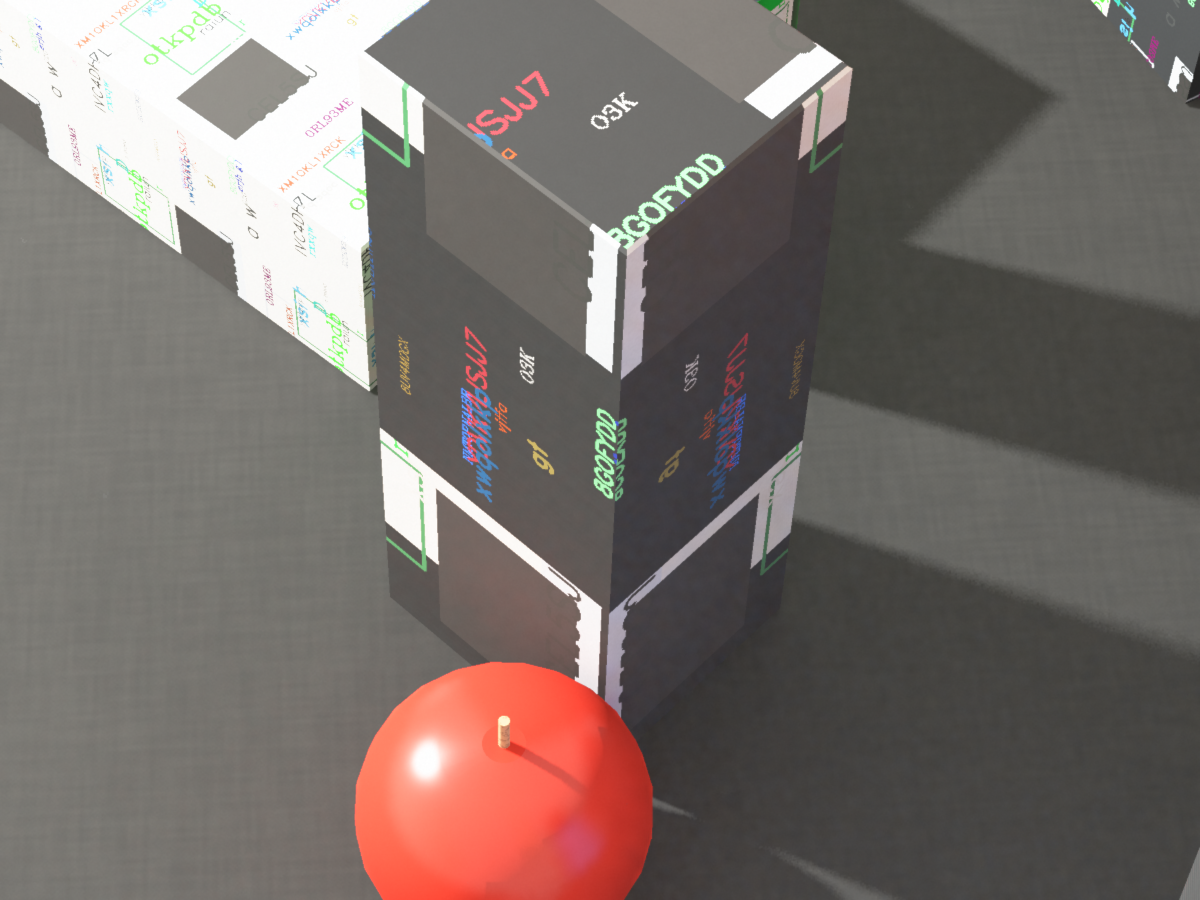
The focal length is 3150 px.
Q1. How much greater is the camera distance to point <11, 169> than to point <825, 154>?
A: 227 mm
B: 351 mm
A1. A

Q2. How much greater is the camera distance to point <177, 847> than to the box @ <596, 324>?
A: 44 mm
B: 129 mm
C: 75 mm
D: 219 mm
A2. B

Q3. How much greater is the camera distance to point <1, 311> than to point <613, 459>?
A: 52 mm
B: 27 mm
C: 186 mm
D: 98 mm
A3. C

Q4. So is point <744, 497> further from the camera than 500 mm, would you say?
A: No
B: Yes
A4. B

